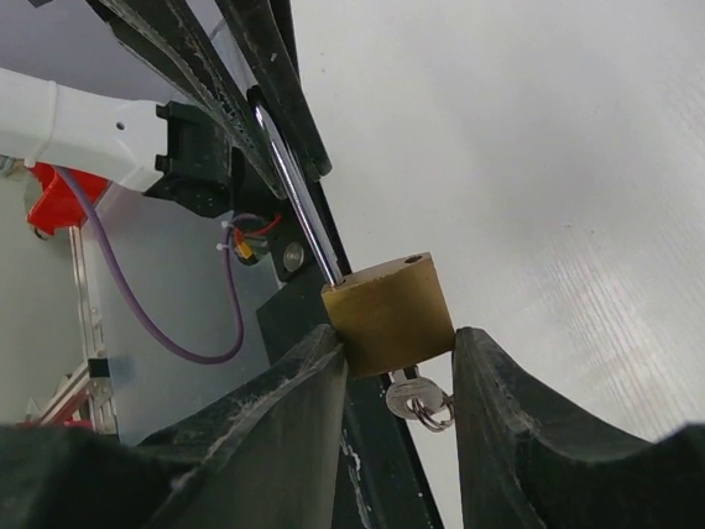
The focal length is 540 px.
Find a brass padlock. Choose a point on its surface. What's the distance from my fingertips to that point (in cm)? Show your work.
Where the fingertips would meet: pixel (400, 331), depth ≈ 14.9 cm
Brass padlock: pixel (385, 304), depth ≈ 13.7 cm
Forward = object depth − fingertip depth = 13.7 − 14.9 = -1.2 cm
Right of the fingertips ≈ -0.4 cm
Down from the fingertips ≈ -0.8 cm
Straight-line distance = √(forward² + right² + down²) = √((-1.2)² + (-0.4)² + (-0.8)²) = 1.5 cm
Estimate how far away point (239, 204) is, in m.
0.519
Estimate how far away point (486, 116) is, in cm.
42.1
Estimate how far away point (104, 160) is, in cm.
42.0
